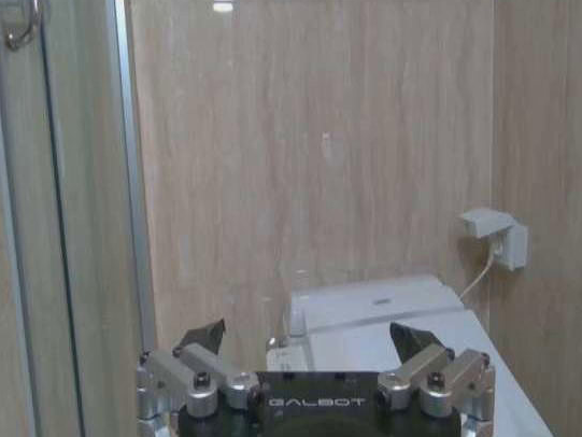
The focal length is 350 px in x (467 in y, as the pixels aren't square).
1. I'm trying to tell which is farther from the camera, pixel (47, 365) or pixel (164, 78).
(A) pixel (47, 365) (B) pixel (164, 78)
B
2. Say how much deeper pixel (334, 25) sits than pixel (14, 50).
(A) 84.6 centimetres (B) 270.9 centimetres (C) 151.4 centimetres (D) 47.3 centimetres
D
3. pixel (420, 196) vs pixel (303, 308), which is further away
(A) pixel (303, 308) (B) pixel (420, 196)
B
